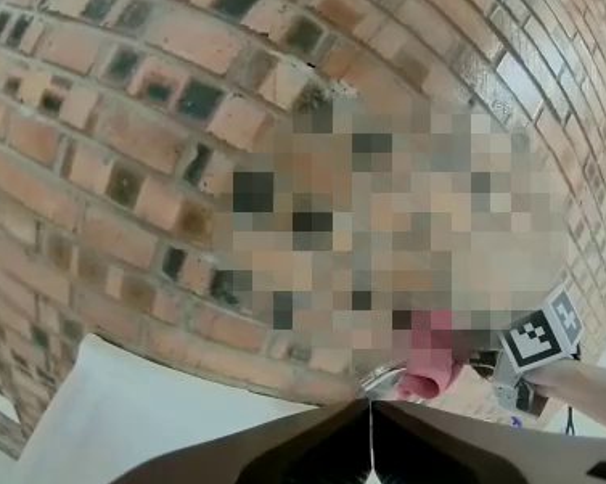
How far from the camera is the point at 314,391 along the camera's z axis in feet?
1.245

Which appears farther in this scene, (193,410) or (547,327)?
(193,410)

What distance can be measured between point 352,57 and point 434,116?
12.6 cm

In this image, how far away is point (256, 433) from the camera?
0.239 feet

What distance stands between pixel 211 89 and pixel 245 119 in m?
0.053

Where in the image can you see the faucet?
(391, 378)

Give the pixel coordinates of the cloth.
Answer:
(429,352)

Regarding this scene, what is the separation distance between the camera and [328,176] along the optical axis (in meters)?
0.289

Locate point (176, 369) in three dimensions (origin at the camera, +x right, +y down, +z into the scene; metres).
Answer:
(-0.210, 0.188, 0.351)

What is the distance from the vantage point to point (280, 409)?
0.368 m

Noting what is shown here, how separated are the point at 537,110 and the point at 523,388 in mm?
442

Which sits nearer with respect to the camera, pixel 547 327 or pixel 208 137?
pixel 547 327

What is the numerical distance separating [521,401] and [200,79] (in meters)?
0.529

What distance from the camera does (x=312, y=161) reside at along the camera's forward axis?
0.284 m

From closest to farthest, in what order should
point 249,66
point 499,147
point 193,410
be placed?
point 249,66 < point 499,147 < point 193,410

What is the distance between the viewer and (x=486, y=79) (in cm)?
25.5

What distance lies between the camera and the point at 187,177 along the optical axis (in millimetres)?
283

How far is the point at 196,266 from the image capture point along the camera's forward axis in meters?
0.310

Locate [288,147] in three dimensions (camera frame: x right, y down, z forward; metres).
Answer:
(-0.019, -0.107, 0.279)
